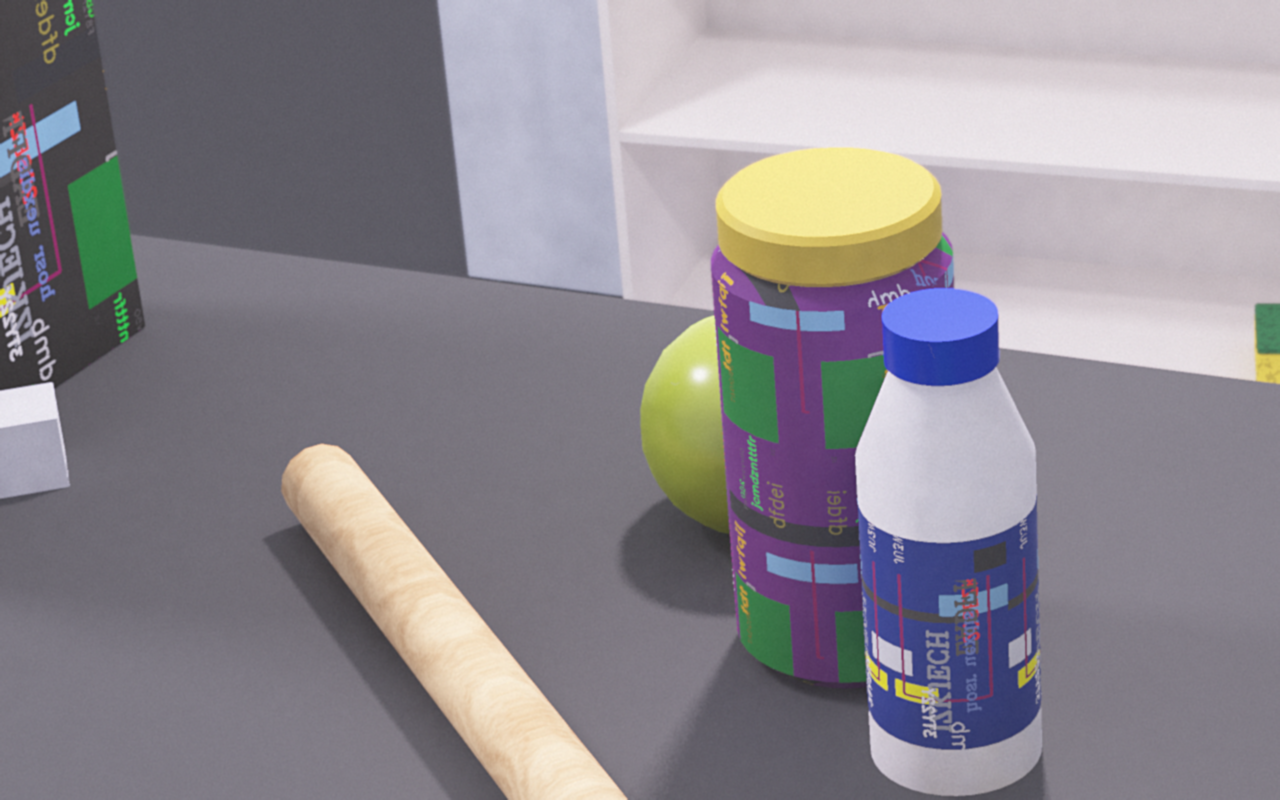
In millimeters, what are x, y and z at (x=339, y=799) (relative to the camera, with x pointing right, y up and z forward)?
(-83, -111, 917)

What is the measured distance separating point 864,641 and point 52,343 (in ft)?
1.15

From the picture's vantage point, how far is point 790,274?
0.88m

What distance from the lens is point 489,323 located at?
1.17 metres

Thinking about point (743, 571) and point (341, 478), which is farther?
point (341, 478)

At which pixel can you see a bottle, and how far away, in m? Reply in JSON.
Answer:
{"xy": [949, 554], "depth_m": 0.860}

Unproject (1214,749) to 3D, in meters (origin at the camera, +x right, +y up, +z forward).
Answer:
(0.157, -0.096, 0.906)

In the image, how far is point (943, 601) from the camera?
86.7cm

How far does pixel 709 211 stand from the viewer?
8.301 feet

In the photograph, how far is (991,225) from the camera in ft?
8.14

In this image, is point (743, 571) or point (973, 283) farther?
point (973, 283)

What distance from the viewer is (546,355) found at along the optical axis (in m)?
1.14

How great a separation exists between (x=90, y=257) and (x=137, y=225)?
6.411ft

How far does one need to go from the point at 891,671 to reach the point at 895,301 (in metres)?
0.10

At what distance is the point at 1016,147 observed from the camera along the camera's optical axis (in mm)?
2250

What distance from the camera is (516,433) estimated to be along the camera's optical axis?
3.592 feet

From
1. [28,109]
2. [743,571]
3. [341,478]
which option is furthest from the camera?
[28,109]

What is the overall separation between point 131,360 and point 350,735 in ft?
0.86
